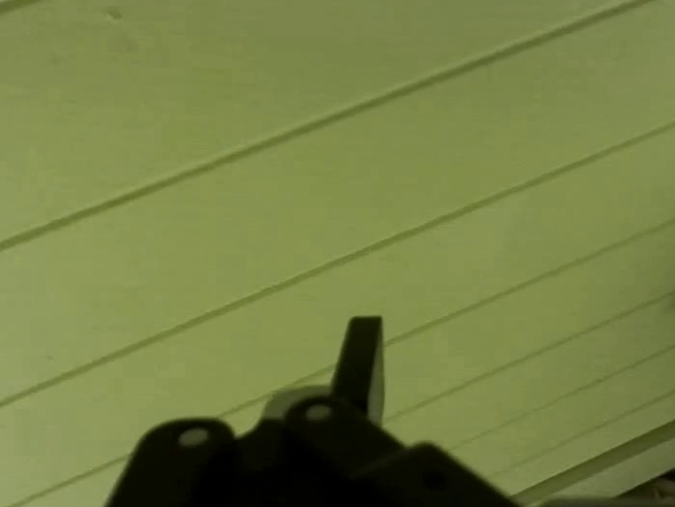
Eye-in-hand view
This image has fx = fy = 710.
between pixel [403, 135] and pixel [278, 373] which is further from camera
pixel [278, 373]
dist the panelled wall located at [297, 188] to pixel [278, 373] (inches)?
5.1
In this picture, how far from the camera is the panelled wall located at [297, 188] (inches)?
12.6
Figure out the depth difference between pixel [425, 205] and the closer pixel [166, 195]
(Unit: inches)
1.9
